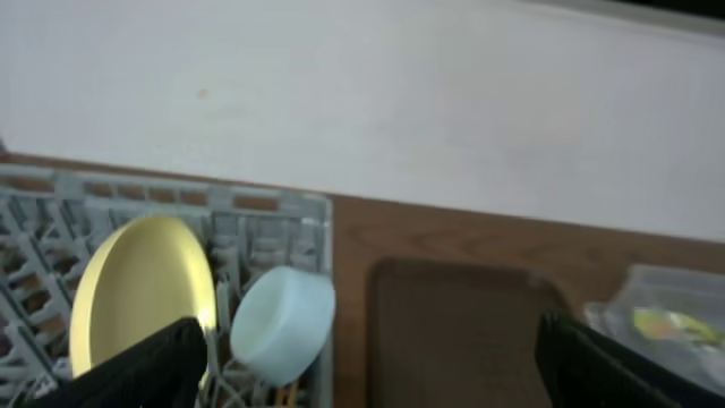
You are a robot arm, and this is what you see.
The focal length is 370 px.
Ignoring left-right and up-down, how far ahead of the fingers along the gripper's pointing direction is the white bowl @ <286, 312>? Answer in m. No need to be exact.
0.18 m

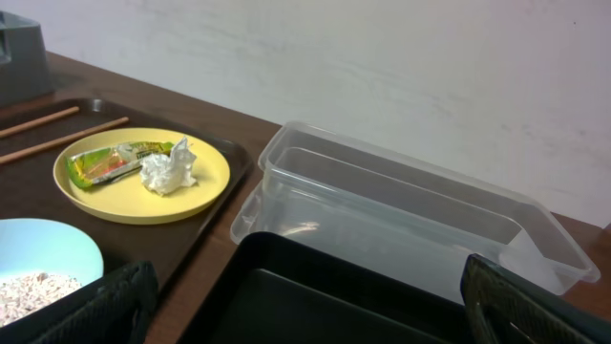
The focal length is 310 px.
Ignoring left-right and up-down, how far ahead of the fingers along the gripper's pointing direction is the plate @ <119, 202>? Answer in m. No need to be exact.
0.21 m

